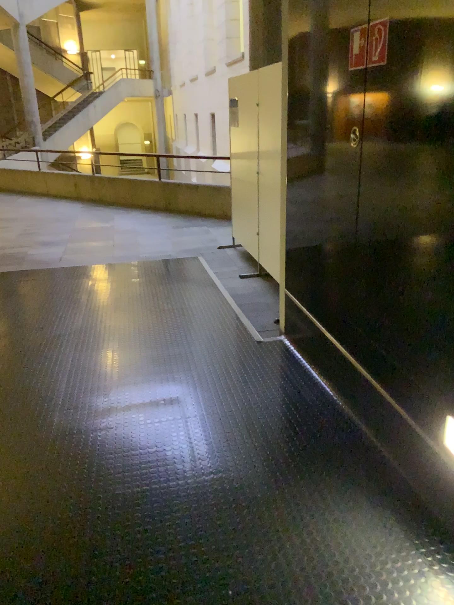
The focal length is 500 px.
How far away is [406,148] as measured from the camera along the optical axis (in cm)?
169

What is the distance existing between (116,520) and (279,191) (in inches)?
128

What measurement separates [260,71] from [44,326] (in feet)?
8.99

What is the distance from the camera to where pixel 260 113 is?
4285mm

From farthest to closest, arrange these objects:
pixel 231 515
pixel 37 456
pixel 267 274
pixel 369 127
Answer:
pixel 267 274 → pixel 37 456 → pixel 369 127 → pixel 231 515

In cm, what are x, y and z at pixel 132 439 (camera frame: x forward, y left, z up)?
(223, 42, -64)

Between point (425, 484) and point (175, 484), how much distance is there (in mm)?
916

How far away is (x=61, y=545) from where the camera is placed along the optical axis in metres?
1.65

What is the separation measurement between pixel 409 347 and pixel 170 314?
2.31 meters

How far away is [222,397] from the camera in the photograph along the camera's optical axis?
257cm

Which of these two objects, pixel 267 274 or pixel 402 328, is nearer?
pixel 402 328

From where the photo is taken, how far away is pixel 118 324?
3639 mm

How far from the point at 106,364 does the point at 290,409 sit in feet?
3.92

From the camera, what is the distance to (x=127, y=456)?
83.2 inches

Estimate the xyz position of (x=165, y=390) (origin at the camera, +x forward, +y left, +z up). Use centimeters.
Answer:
(267, 32, -50)

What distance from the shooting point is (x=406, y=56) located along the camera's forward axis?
5.32ft

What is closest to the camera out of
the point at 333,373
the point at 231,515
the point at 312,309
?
the point at 231,515

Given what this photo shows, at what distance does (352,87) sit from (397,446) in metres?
1.42

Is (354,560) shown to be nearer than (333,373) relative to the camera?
Yes

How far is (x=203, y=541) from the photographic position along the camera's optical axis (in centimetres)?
164

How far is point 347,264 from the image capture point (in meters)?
2.24

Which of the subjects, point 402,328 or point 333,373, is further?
point 333,373

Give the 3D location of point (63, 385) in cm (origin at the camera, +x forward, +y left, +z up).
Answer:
(277, 90, -49)
